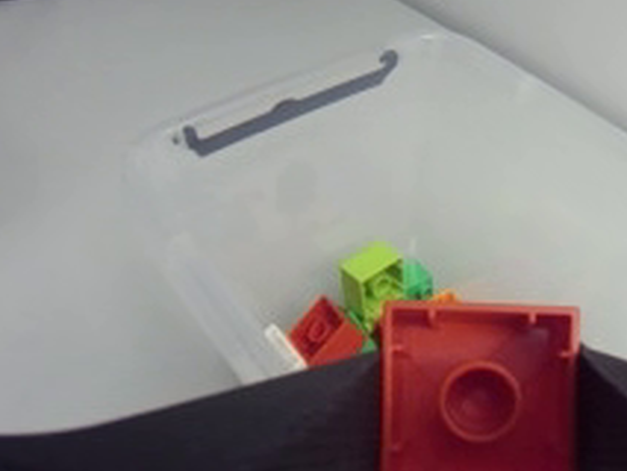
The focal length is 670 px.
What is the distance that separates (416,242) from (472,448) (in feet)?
1.033

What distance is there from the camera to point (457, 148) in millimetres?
349

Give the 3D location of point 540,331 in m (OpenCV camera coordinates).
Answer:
(0.034, 0.015, 0.098)

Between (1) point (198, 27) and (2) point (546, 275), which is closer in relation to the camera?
(2) point (546, 275)

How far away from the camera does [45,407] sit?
393mm

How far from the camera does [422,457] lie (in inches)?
3.87

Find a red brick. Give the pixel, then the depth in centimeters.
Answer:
(478, 387), 9.8 centimeters

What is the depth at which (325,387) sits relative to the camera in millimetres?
80

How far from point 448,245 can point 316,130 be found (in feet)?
0.361

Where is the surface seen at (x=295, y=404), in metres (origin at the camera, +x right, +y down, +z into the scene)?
(-0.002, 0.018, 0.071)

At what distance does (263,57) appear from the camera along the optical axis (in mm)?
675

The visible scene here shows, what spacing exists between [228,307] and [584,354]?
0.468 feet

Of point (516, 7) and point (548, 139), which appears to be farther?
point (516, 7)

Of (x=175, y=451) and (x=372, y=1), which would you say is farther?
(x=372, y=1)

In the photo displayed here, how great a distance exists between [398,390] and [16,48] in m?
0.775

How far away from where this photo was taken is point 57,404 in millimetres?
395

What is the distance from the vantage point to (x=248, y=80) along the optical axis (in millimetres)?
643

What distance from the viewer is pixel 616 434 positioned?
0.071 meters
